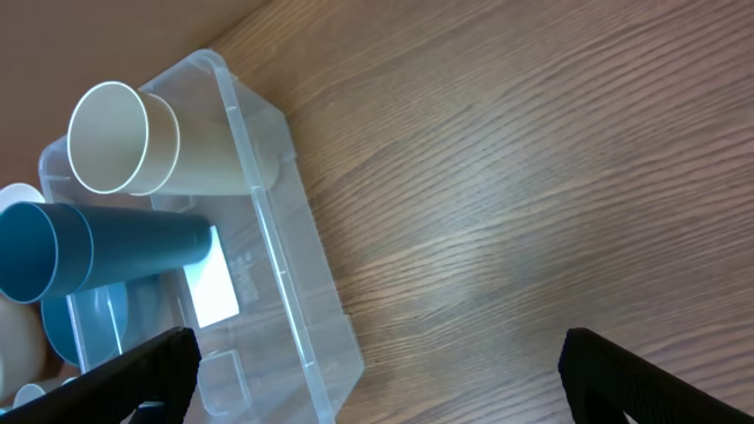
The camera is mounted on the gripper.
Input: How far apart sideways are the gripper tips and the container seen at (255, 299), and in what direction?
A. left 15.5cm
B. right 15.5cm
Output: A
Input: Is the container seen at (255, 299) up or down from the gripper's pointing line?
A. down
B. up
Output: A
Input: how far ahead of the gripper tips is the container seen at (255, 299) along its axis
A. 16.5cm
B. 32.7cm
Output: B
